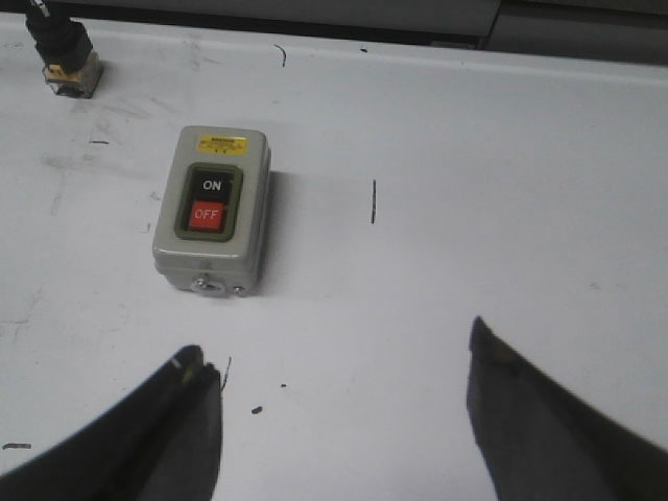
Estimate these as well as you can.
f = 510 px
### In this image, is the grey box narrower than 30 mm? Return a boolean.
false

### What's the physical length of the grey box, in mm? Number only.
107

